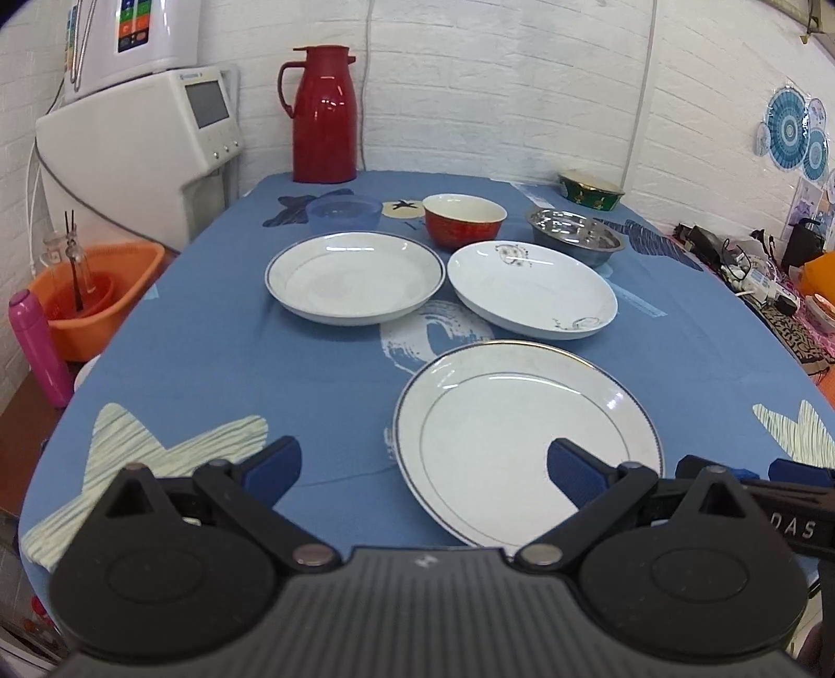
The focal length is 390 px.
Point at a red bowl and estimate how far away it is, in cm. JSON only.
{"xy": [448, 227], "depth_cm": 44.2}
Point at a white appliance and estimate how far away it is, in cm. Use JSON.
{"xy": [143, 149], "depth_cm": 49.3}
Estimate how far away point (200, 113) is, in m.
0.526
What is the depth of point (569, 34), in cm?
63.1
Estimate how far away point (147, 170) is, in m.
0.520
